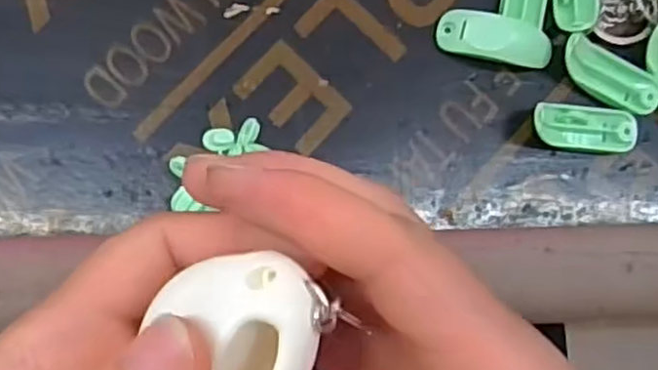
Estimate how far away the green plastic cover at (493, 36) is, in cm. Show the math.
Edges: (436, 26), (552, 49)
Physical size ≈ 4.3 cm
Size in pixels = √((552 - 436)² + (49 - 26)²) = 118 px
Focal length ≈ 710 px
Distance = focal length · physical size / size in pixels = 710 · 4.3 / 118 = 25.9 cm
